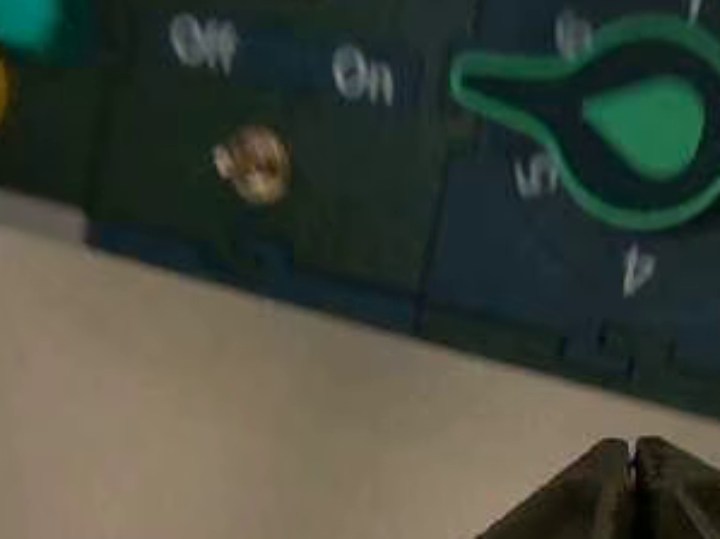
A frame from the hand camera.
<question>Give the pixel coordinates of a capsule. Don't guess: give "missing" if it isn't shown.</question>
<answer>missing</answer>
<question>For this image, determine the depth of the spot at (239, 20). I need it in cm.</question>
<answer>26.8 centimeters</answer>
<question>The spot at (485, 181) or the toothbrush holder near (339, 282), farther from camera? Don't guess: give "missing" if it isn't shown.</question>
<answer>missing</answer>
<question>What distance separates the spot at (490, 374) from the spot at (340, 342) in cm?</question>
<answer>5.5 centimeters</answer>
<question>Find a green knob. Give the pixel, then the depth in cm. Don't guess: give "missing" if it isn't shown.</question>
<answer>(644, 126), 20.0 centimeters</answer>
